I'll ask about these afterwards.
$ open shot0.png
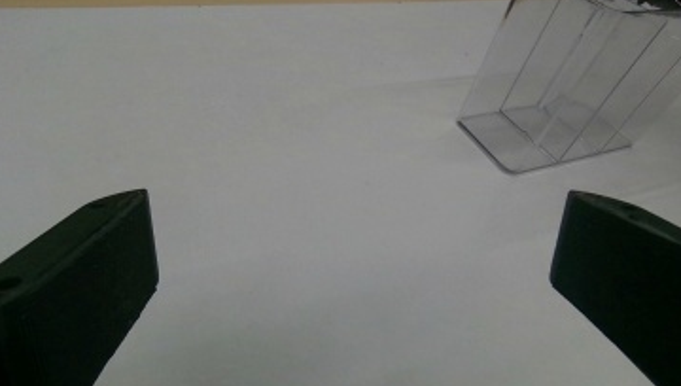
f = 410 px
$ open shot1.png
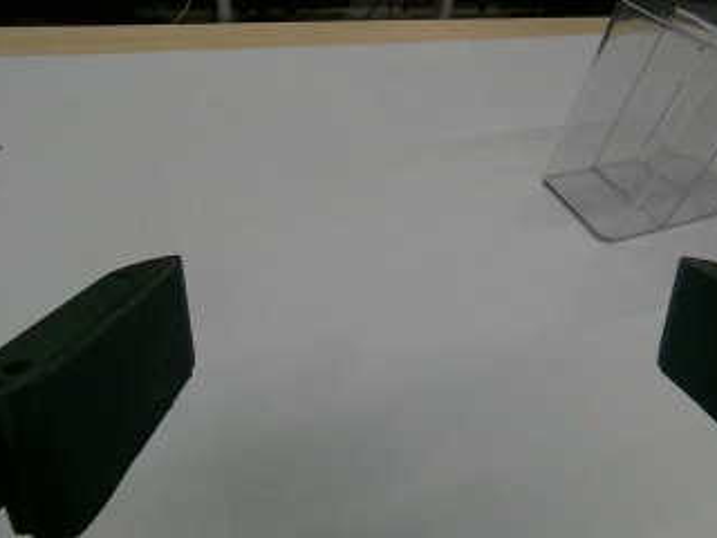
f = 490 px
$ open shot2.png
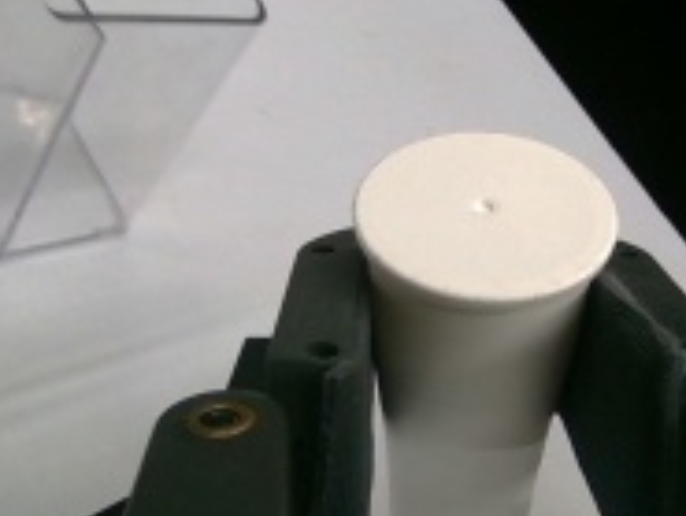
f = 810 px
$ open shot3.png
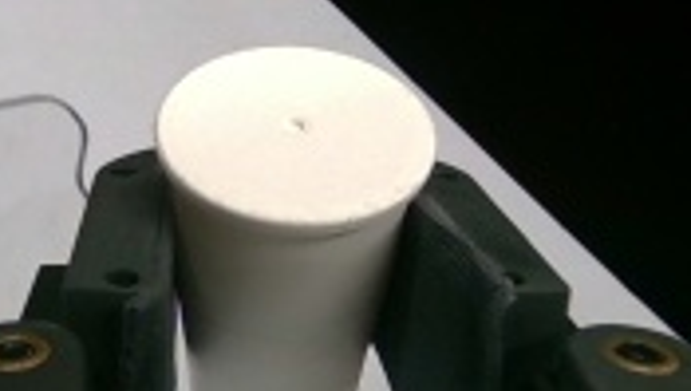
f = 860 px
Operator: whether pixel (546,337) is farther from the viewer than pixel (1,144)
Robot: Nope
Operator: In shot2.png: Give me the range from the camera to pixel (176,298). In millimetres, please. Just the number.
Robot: 243
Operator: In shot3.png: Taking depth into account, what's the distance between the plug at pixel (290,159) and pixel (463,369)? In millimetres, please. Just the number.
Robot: 29
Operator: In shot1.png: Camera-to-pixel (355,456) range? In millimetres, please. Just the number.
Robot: 162
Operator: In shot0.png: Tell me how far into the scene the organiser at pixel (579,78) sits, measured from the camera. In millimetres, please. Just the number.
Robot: 211
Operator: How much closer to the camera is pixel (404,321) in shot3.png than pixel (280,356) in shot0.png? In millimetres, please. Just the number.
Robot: 56
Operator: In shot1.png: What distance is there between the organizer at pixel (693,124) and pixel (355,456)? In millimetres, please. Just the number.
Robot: 193
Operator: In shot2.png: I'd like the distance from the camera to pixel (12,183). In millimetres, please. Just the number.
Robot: 191
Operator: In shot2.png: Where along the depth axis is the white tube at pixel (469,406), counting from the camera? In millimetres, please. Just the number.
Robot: 97
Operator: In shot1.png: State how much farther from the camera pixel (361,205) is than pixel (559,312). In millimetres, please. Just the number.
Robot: 39
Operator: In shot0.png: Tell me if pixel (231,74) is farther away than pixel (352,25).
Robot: Nope
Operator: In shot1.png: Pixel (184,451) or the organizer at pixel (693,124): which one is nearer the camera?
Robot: pixel (184,451)
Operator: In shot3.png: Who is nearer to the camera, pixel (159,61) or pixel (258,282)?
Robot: pixel (258,282)
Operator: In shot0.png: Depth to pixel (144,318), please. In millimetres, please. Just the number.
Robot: 155
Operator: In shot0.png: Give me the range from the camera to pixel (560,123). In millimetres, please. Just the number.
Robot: 237
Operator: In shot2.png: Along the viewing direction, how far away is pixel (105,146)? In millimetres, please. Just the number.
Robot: 199
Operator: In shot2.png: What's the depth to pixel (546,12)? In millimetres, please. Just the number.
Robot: 910
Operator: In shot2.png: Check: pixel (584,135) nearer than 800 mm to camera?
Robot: Yep
